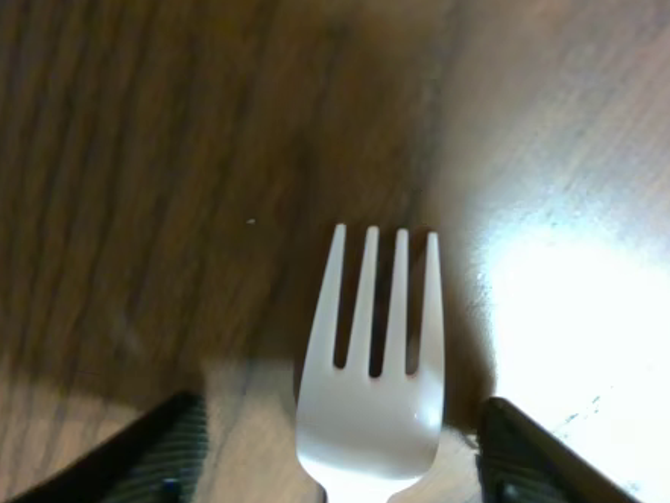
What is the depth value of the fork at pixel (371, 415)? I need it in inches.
3.7 inches

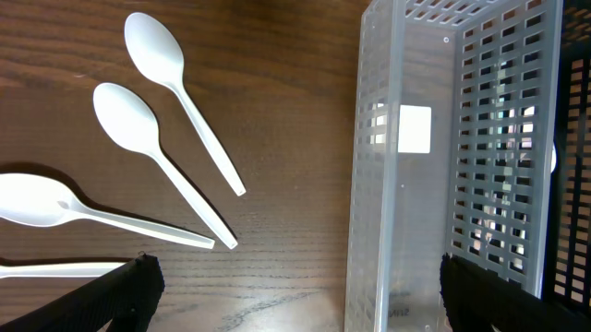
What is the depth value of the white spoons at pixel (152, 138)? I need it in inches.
9.5 inches

